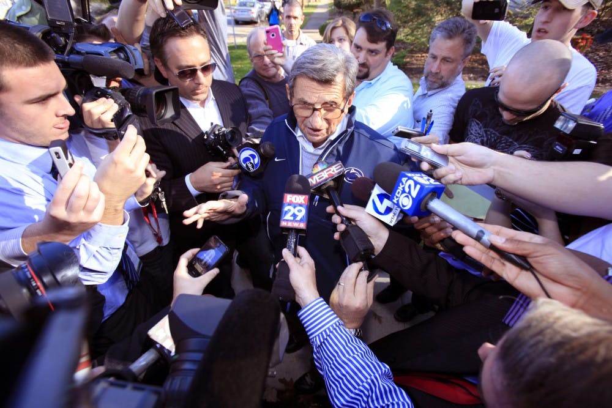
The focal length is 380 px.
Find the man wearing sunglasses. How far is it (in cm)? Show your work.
Position in the image: (189, 129)
Endpoints: (184, 29), (211, 290)
Apparent size = √((211 - 184)² + (290 - 29)²) = 262 px
True size ≈ 89.2 cm
Depth = focal length · true size / apparent size = 380 · 89.2 / 262 = 129.4 cm
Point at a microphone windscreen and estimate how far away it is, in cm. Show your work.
Position in the image: (107, 66)
Endpoints: (81, 62), (133, 72)
Apparent size = √((133 - 81)² + (72 - 62)²) = 53 px
True size ≈ 12.7 cm
Depth = focal length · true size / apparent size = 380 · 12.7 / 53 = 91.1 cm
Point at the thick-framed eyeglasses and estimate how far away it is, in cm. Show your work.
Position in the image: (518, 111)
Endpoints: (497, 104), (543, 107)
Apparent size = √((543 - 497)² + (107 - 104)²) = 46 px
True size ≈ 14.6 cm
Depth = focal length · true size / apparent size = 380 · 14.6 / 46 = 120.6 cm
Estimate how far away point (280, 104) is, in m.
1.68
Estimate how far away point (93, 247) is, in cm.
86.5
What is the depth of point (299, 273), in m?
0.87
